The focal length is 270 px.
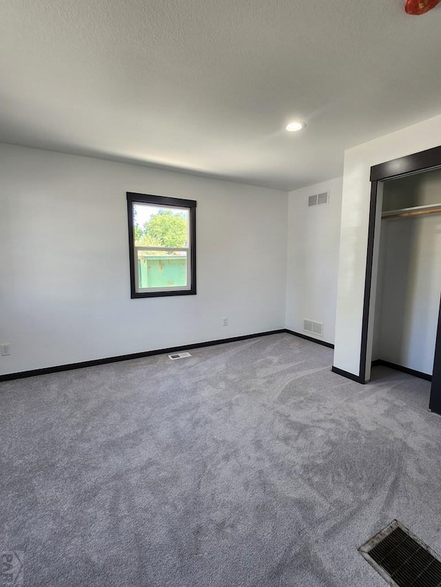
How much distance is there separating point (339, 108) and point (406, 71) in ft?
1.63

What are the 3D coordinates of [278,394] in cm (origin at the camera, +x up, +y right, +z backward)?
(-106, 60, -283)

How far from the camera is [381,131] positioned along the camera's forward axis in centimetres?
259

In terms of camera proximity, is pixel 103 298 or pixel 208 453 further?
pixel 103 298

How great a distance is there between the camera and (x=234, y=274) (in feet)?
14.9

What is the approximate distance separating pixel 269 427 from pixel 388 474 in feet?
2.82

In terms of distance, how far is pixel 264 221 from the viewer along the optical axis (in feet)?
15.5

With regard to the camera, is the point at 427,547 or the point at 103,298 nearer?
the point at 427,547

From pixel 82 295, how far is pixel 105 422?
67.3 inches

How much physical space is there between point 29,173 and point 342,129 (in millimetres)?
3332

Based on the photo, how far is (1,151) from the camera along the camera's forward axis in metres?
2.91

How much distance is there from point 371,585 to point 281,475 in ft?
2.13

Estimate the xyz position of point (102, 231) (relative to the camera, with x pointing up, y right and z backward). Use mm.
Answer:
(796, -1518, -3480)

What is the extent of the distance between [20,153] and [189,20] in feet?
8.58

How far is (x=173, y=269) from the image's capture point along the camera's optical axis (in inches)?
160

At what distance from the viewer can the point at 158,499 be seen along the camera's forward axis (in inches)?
62.4

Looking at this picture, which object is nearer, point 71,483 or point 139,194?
point 71,483

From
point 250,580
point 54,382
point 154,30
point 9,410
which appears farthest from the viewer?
point 54,382

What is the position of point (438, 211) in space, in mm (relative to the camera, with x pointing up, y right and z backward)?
(874, 2324, -2889)

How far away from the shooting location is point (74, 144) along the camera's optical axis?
9.57 ft

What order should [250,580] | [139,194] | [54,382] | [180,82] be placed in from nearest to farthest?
[250,580]
[180,82]
[54,382]
[139,194]

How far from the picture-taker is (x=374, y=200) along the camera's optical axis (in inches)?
112

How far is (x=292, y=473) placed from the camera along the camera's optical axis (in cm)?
178
